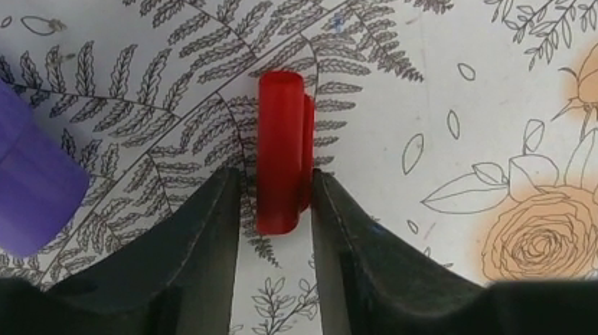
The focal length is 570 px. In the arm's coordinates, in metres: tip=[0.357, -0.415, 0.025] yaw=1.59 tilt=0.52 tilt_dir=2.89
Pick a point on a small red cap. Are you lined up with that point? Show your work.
Small red cap: at (286, 108)
Going straight down, the gripper lands at: (274, 181)
Offset right in the picture ~ 0.001 m
Offset up in the picture ~ 0.024 m
Picture right, in the arm's axes = (cos(yaw), sin(yaw)) = (cos(1.59), sin(1.59)) = (-0.019, 1.000)
Picture up, in the arm's axes = (-sin(yaw), cos(yaw)) = (-1.000, -0.019)
Move = offset right * picture right + offset up * picture up = 0.001 * (-0.019, 1.000) + 0.024 * (-1.000, -0.019) = (-0.024, 0.001) m
New position = tip + move = (0.357, -0.415) + (-0.024, 0.001) = (0.333, -0.414) m
Length of the move = sqrt((-0.024)**2 + 0.001**2) = 0.024 m
Lined up (within 0.02 m)? 0.024 >= 0.02, so no
